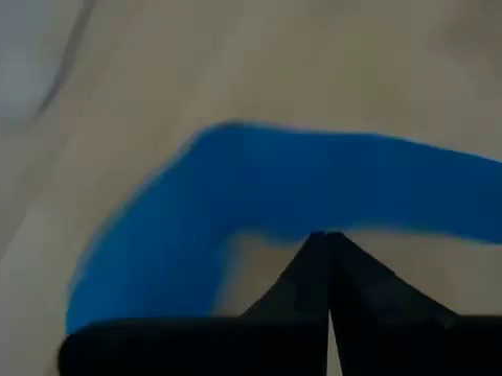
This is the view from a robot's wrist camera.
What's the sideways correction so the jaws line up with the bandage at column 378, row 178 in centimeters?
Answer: 2.8 right
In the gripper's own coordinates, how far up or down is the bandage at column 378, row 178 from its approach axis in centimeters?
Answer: 0.8 up
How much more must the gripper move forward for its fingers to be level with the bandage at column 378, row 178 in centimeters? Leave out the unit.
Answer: 5.3
